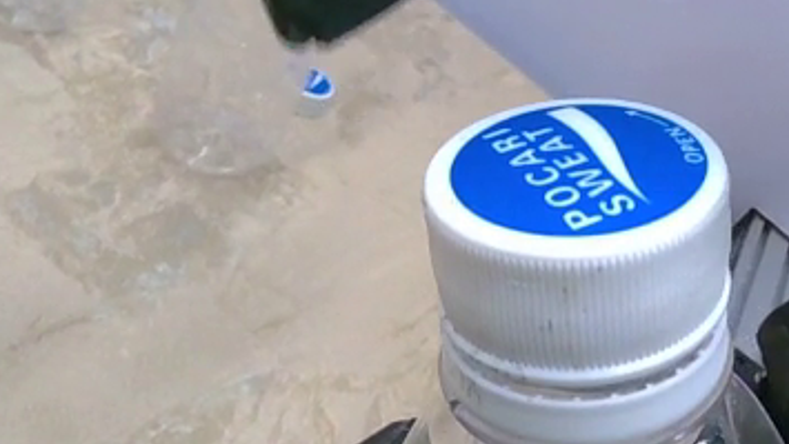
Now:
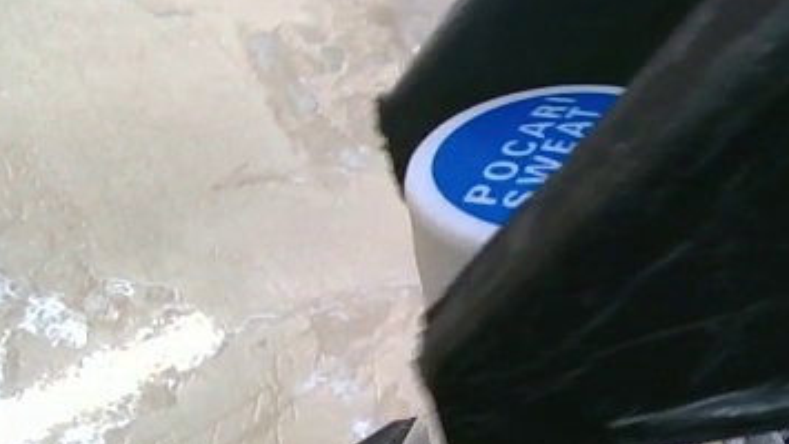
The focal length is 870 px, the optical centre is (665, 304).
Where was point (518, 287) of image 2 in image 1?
moved
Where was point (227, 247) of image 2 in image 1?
[42, 400]
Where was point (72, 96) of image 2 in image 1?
out of view
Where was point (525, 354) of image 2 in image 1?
moved
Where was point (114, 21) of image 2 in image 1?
out of view
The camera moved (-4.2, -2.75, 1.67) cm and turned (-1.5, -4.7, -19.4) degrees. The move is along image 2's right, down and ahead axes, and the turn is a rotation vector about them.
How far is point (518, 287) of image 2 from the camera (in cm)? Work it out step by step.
Same point in image 1: it moved, so can't triangulate
Depth by eye ≈ 5.5 cm
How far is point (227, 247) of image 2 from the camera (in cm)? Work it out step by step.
Same point in image 1: (42, 400)
Lens distortion: too large to triangulate
Depth by eye ≈ 34.0 cm
